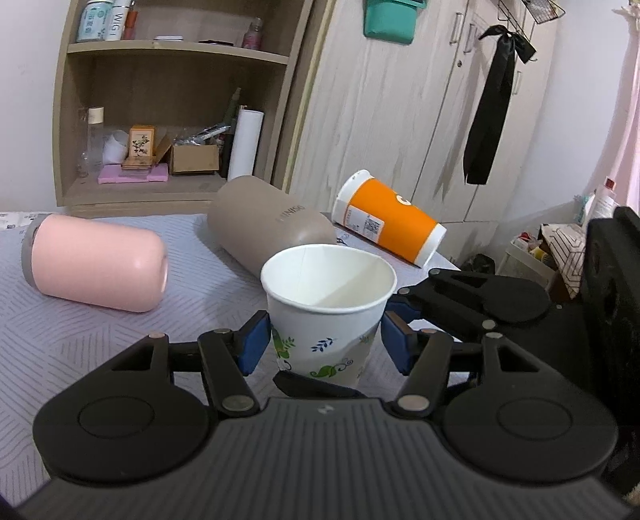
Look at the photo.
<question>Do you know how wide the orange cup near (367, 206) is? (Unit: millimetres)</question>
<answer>68 millimetres</answer>
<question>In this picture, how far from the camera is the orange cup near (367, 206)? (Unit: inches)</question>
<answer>14.2 inches</answer>
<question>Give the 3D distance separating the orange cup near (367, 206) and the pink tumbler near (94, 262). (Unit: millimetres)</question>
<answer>298 millimetres</answer>
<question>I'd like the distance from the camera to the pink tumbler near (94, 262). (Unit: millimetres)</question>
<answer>154 millimetres</answer>
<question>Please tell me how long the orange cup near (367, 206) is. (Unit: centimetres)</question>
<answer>13.9 centimetres</answer>
